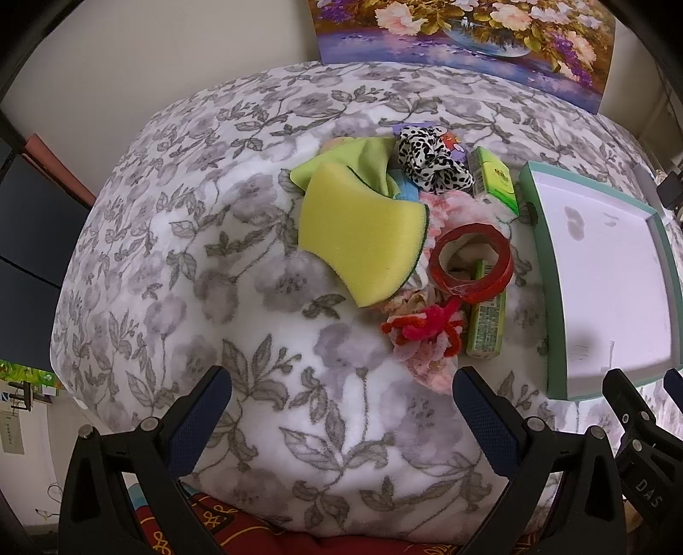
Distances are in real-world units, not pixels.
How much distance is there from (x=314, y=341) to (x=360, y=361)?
0.131ft

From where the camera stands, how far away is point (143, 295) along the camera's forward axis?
0.26m

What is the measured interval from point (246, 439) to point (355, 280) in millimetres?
162

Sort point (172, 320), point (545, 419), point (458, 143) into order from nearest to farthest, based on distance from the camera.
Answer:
point (545, 419) → point (458, 143) → point (172, 320)

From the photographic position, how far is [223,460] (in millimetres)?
184

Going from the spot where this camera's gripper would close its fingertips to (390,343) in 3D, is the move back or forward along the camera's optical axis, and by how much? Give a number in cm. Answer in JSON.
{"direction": "forward", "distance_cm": 6.7}

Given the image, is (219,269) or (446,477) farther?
(219,269)

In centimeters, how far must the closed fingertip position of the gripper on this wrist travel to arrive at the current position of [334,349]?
7.3

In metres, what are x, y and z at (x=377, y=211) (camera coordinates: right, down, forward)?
(0.023, -0.050, 0.154)

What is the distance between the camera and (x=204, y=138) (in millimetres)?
336

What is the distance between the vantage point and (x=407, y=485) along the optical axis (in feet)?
0.52

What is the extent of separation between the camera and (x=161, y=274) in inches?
10.14

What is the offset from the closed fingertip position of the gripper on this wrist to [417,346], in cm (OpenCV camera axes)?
(4.4, -0.5, 1.3)

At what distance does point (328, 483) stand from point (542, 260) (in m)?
0.27

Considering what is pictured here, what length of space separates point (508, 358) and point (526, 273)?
0.262 feet

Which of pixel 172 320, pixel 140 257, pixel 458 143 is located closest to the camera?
pixel 458 143

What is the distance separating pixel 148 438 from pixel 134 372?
0.26 meters

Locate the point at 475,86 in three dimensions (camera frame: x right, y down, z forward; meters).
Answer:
(0.221, -0.339, 0.285)

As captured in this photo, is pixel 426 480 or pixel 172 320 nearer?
pixel 426 480

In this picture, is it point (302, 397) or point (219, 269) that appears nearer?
point (302, 397)

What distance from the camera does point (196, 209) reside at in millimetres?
278

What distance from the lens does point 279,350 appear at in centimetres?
20.9

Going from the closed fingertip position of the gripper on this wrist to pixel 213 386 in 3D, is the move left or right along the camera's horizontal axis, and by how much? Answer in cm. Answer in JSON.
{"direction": "left", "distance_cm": 5.0}

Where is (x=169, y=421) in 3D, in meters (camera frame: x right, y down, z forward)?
(-0.055, 0.041, 0.064)

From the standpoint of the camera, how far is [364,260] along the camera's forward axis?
16.6 centimetres

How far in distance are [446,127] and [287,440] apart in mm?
377

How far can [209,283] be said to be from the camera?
0.24 m
